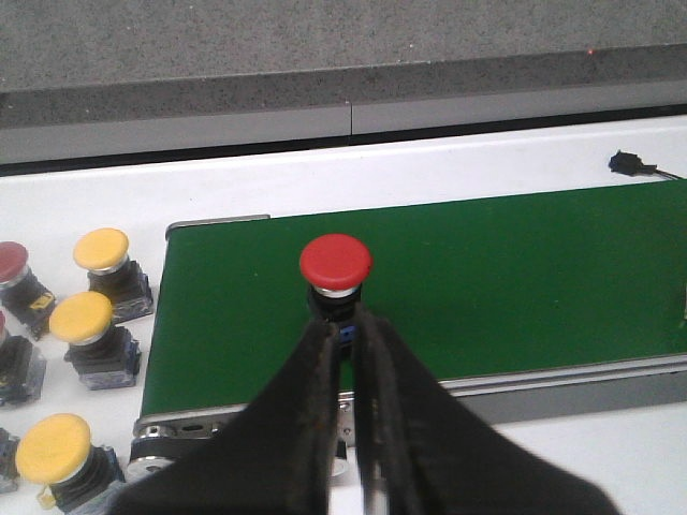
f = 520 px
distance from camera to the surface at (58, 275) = 46.4 cm
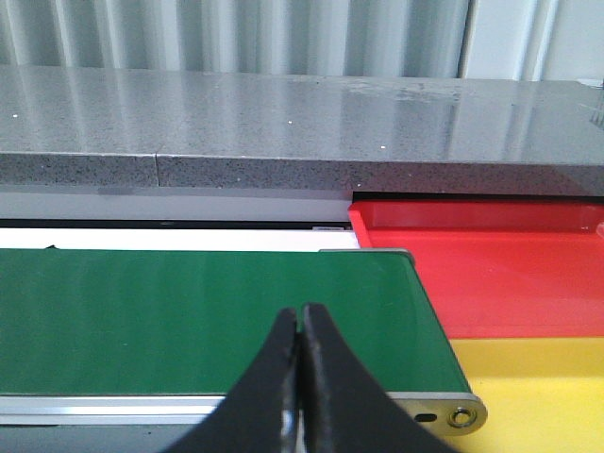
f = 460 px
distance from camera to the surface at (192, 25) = 101.3 cm
